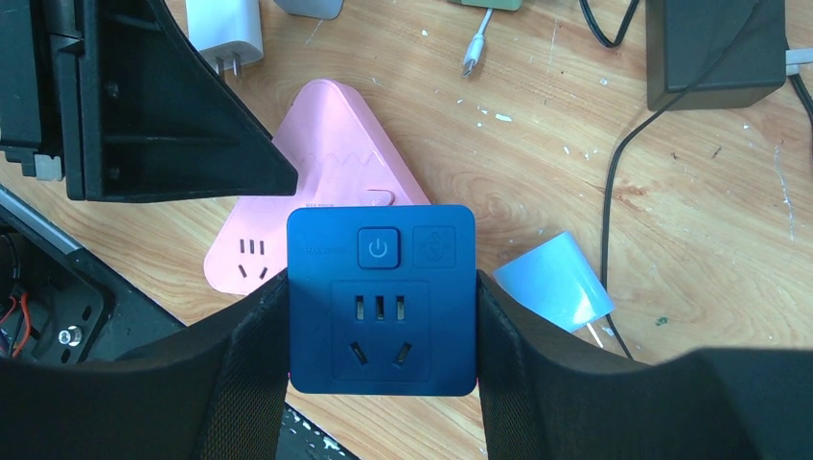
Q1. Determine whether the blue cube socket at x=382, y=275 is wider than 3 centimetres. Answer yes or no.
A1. yes

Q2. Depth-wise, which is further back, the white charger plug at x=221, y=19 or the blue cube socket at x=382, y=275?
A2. white charger plug

